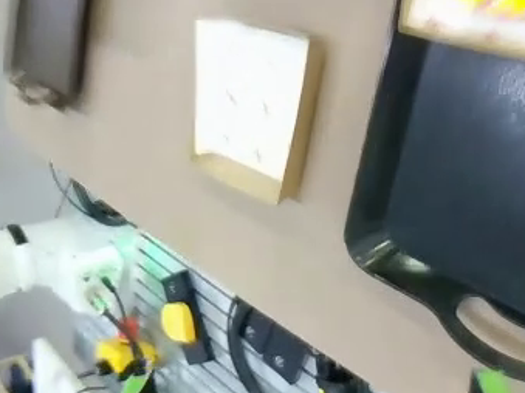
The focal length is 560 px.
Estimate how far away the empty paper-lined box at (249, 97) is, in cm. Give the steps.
True span ≈ 14.6 cm
Edges: (232, 186), (263, 28)
Apparent span = √((263 - 232)² + (186 - 28)²) = 161 px
Depth = focal length · true span / apparent span = 560 · 14.6 / 161 = 50.8 cm
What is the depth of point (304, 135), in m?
0.468
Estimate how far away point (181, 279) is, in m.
0.863
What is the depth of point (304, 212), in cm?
49.0
